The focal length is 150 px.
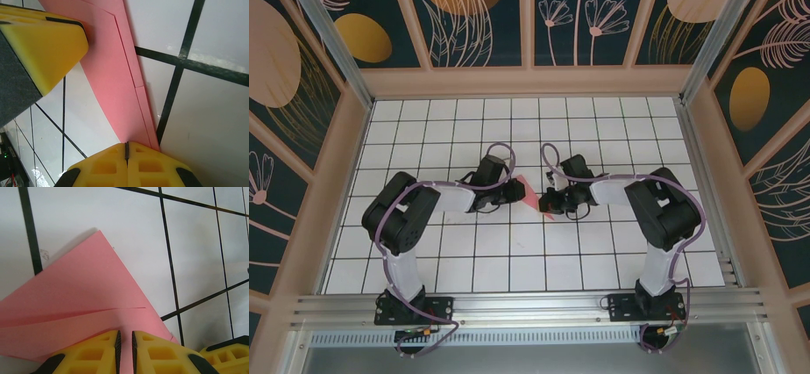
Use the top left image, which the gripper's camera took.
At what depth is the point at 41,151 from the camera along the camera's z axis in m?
0.228

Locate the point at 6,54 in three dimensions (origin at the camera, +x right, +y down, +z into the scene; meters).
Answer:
(-0.050, -0.017, 0.064)

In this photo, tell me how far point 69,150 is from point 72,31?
0.123 metres

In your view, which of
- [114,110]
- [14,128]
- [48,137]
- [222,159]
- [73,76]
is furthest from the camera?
[14,128]

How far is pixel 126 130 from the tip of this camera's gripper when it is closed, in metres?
0.013

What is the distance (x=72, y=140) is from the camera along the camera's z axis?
15.1 cm

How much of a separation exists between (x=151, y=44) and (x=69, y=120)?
0.111 m

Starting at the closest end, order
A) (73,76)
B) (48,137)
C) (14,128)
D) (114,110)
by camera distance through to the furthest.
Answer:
(114,110), (73,76), (48,137), (14,128)

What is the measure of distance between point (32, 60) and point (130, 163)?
0.064m

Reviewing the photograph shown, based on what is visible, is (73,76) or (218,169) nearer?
(218,169)

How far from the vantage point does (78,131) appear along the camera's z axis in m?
0.139

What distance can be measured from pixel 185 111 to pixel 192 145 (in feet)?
0.052

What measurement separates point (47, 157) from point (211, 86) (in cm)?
22.9

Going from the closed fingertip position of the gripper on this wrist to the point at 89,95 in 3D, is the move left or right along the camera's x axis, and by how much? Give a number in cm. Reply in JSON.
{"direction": "left", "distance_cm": 2.9}

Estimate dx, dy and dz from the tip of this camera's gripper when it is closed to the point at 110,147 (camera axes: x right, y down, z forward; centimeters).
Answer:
(-1.0, -0.6, -0.9)

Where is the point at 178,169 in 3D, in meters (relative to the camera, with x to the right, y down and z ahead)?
(0.022, 0.030, 0.062)

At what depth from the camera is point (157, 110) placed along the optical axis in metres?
0.078

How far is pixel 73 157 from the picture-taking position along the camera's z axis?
155 millimetres

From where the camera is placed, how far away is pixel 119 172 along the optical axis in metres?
0.061

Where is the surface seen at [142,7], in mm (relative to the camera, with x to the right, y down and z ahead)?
(9, -42, 73)

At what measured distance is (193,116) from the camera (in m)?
0.066

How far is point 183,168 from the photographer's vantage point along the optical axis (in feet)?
0.203

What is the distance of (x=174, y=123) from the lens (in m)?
0.073

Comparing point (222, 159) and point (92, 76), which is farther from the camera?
point (92, 76)

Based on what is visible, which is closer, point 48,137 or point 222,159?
point 222,159

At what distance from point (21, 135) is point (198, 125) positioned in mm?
338

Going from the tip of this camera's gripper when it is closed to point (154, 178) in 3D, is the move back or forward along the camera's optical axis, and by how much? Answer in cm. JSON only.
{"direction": "back", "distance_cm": 3.6}
